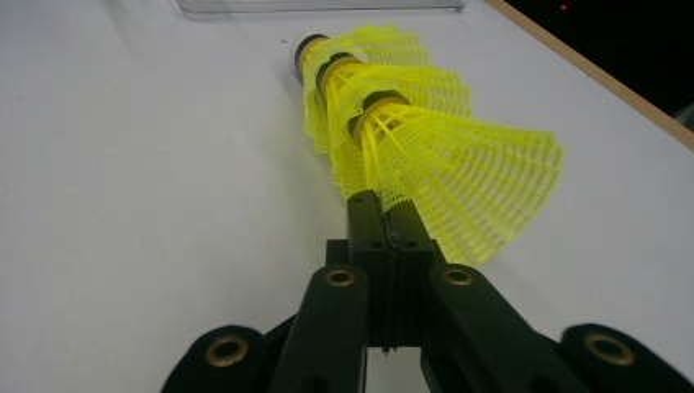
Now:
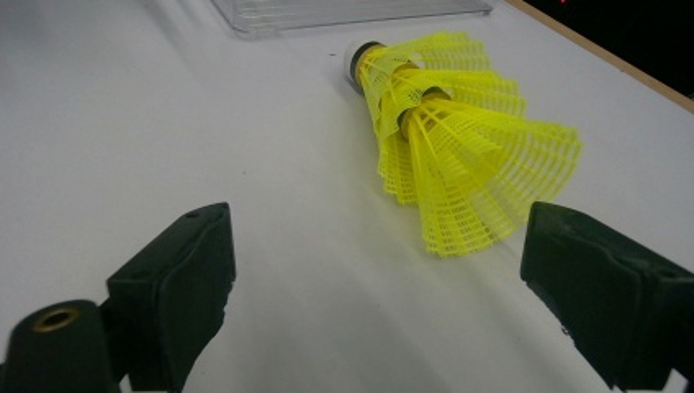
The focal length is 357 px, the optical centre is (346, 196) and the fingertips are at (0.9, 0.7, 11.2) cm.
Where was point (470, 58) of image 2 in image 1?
[409, 50]
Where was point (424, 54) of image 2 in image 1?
[365, 47]
